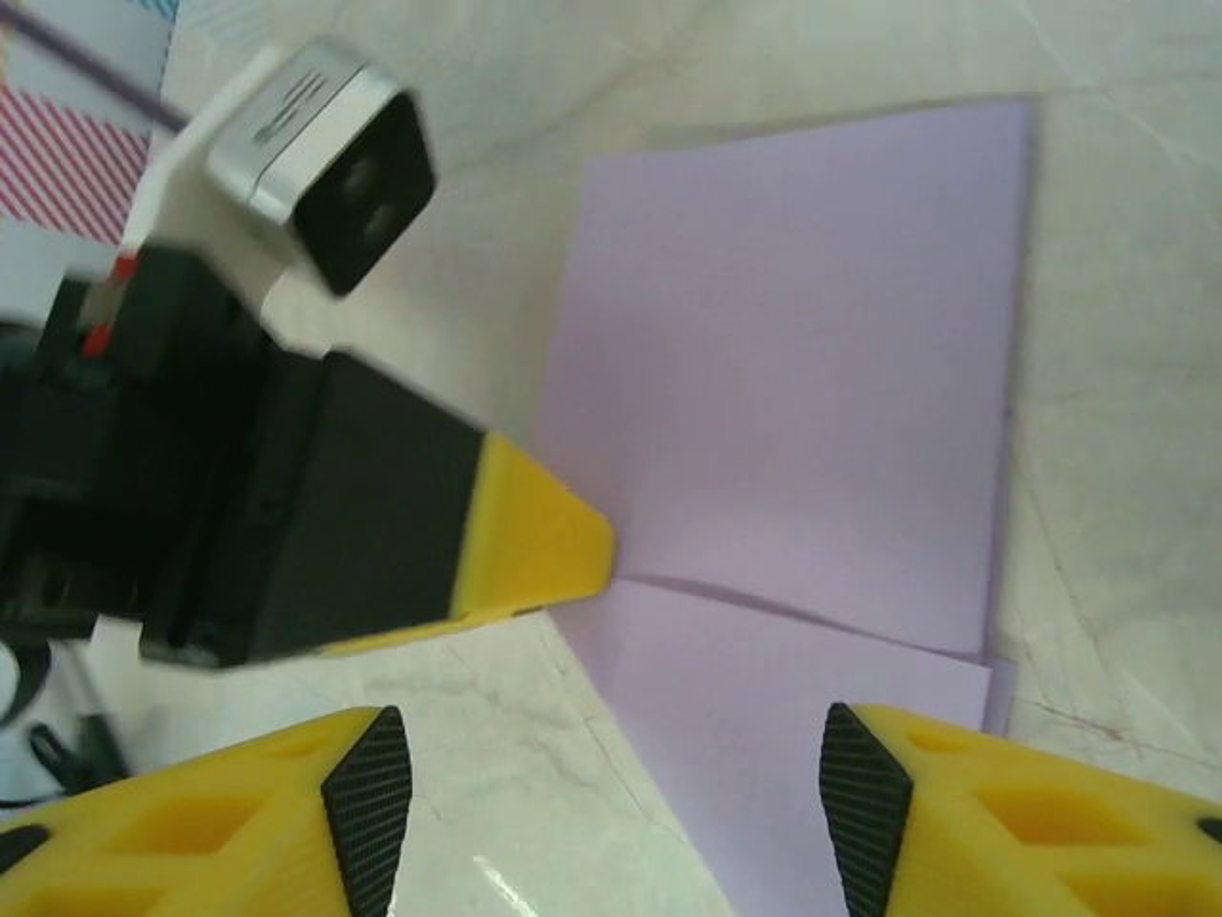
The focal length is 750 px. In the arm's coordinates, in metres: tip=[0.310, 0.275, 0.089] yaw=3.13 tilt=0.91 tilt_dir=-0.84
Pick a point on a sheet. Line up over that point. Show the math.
Sheet: at (802, 383)
Going straight down, the gripper lands at: (872, 677)
Gap right in the image ≈ -0.012 m
Gap up in the image ≈ 0.064 m
Image right, in the arm's axes = (cos(yaw), sin(yaw)) = (cos(3.13), sin(3.13)) = (-1.000, 0.012)
Image up, in the arm's axes = (-sin(yaw), cos(yaw)) = (-0.012, -1.000)
Move = gap right × image right + gap up × image up = -0.012 × (-1.000, 0.012) + 0.064 × (-0.012, -1.000) = (0.011, -0.064) m
Target = tip + move = (0.310, 0.275) + (0.011, -0.064) = (0.321, 0.211) m
Length of the move = √(0.011² + (-0.064)²) = 0.065 m
Lined up to begin with (within 0.02 m)? 0.065 ≥ 0.02, so no
